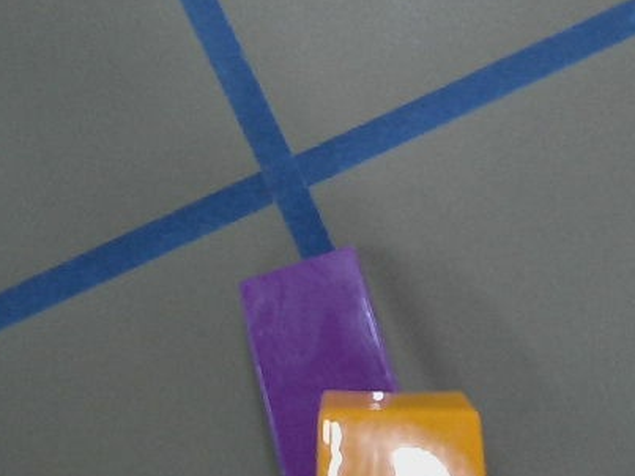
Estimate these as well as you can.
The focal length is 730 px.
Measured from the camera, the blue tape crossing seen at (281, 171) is 8.2 inches away.
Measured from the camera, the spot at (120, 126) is 8.3 inches away.
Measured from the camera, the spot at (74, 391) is 8.2 inches away.
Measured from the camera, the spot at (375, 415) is 5.4 inches away.
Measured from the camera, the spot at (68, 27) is 8.4 inches away.
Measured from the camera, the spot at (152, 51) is 8.3 inches away.
